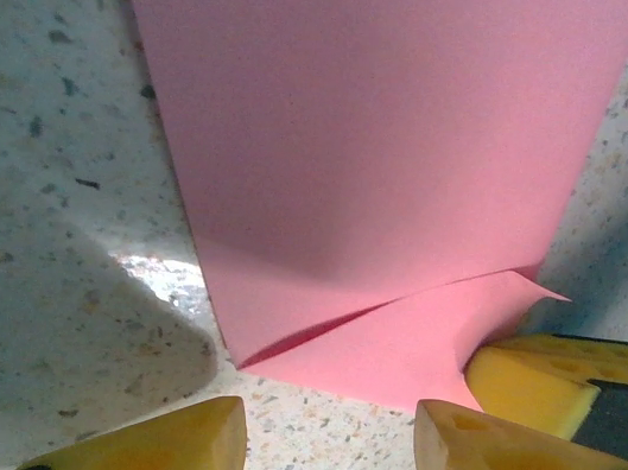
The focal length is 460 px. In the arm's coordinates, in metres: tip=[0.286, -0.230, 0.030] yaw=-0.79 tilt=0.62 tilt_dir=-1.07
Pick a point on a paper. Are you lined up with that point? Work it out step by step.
Paper: at (381, 129)
Going straight down, the gripper lands at: (281, 362)
Offset right in the picture ≈ 0.025 m
Offset up in the picture ≈ 0.050 m
Picture right, in the arm's axes = (cos(yaw), sin(yaw)) = (cos(-0.79), sin(-0.79)) = (0.704, -0.710)
Picture up, in the arm's axes = (-sin(yaw), cos(yaw)) = (0.710, 0.704)
Move = offset right * picture right + offset up * picture up = 0.025 * (0.704, -0.710) + 0.050 * (0.710, 0.704) = (0.053, 0.017) m
Target = tip + move = (0.286, -0.230) + (0.053, 0.017) = (0.339, -0.213) m
Distance to move = sqrt(0.053^2 + 0.017^2) = 0.056 m
Lined up (within 0.02 m)? 0.056 >= 0.02, so no
